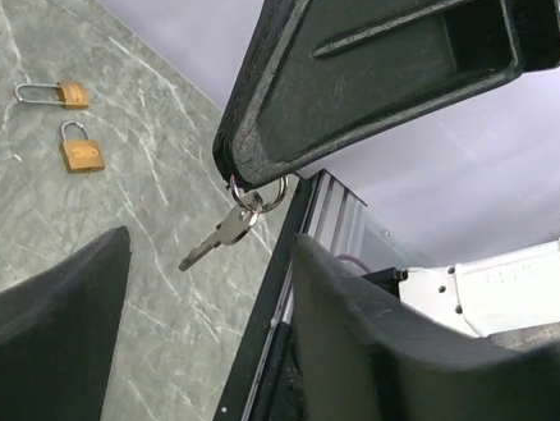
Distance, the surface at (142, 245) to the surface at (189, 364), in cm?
Roughly 12.0 cm.

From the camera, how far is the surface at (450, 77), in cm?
Roughly 13.7 cm.

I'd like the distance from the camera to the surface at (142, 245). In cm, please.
48.2 cm, roughly.

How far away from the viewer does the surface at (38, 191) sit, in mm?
It's about 431 mm away.

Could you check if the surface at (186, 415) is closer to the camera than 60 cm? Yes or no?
yes

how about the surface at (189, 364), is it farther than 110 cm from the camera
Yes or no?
no

